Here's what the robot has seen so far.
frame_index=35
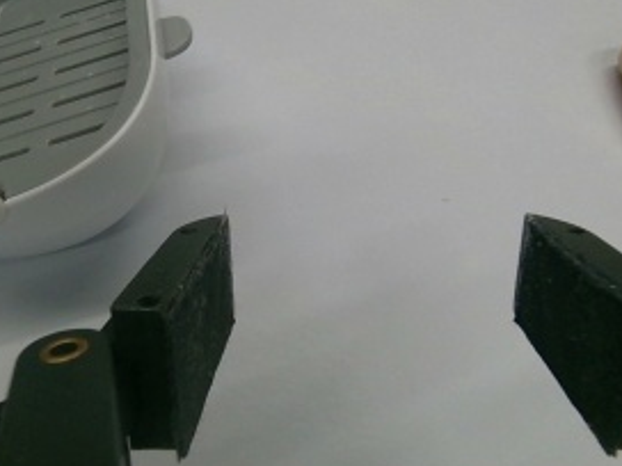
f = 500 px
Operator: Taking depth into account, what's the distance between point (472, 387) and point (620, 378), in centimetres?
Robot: Around 8.7 cm.
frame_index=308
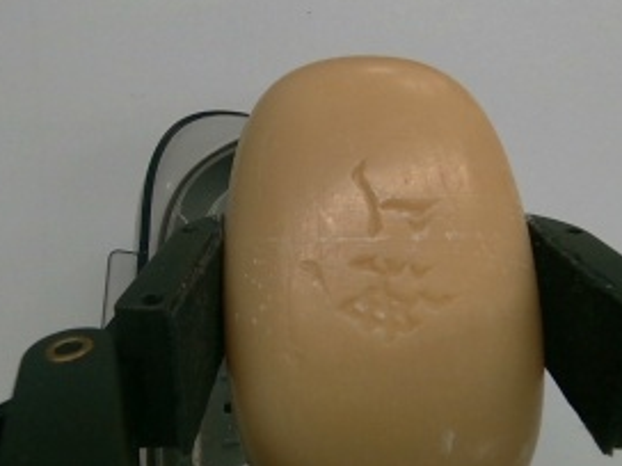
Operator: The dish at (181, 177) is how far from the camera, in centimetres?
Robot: 14.2 cm from the camera.
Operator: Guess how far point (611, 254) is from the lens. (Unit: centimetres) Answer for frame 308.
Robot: Somewhere near 8.1 cm.
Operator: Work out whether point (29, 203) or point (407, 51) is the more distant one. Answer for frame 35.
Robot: Point (407, 51) is further away.
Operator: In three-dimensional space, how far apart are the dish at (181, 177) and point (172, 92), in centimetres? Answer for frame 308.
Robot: Estimated: 9.2 cm.
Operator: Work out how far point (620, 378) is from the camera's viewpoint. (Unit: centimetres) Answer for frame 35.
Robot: That's 7.0 cm.
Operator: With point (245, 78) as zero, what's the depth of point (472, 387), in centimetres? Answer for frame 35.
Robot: Just about -7.3 cm.
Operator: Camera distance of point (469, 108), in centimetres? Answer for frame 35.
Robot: Somewhere near 22.6 cm.
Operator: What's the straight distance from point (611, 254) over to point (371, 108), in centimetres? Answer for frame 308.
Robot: Around 4.8 cm, point to point.
